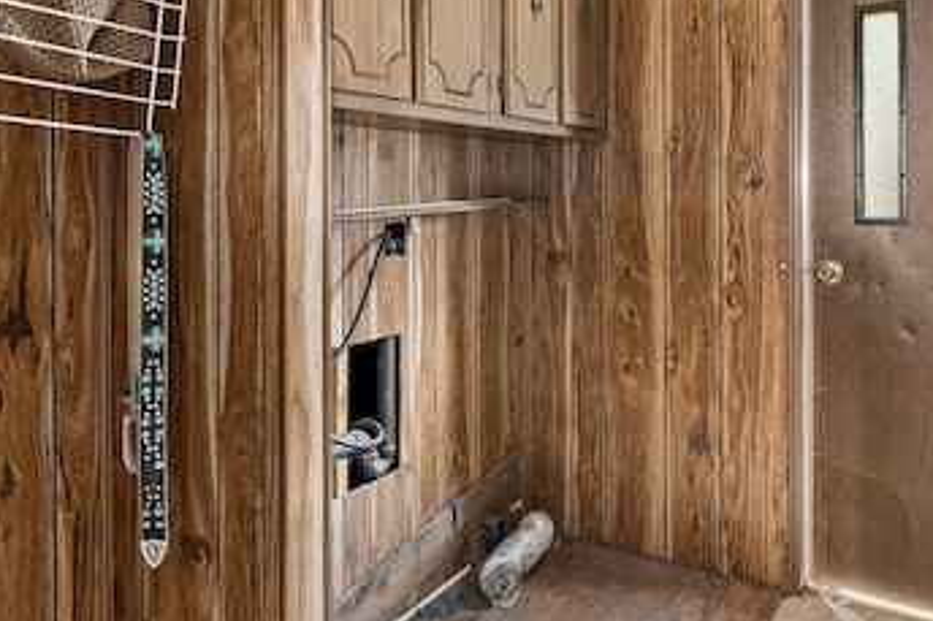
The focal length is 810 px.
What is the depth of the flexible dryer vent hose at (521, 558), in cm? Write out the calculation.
Opposite edges: (546, 513), (486, 600)
Physical size ≈ 32.7 cm
Size in pixels = √((546 - 486)² + (600 - 513)²) = 106 px
Distance from the camera = focal length × physical size / size in pixels = 810 × 32.7 / 106 = 249.9 cm
